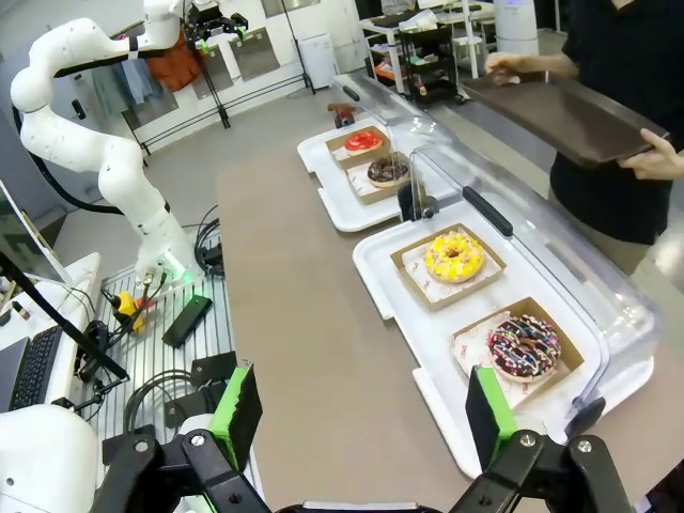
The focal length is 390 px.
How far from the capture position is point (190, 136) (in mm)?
3821

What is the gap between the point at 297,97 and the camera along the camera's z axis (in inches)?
147.51

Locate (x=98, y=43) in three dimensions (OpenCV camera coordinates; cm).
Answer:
(-60.2, -54.8, 70.6)

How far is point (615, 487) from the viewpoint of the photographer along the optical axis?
6.5 centimetres

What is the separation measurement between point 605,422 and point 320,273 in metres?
0.520

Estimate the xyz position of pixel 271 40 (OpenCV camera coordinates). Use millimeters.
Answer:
(-726, -2321, 3476)

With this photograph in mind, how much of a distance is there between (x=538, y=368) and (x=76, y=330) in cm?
75.4

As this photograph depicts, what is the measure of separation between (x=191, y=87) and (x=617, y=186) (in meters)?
3.994

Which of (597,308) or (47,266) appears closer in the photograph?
(597,308)

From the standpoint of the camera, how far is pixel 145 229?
35.92 inches

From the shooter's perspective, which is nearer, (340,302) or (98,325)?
(340,302)

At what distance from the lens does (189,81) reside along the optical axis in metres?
3.417

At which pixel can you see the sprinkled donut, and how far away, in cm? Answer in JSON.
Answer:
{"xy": [524, 346], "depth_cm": 44.5}

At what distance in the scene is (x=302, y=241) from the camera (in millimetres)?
768

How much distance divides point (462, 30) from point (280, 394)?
11.069ft

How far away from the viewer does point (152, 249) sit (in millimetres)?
949

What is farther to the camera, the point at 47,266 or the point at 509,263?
the point at 47,266

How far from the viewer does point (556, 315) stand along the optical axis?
1.642ft
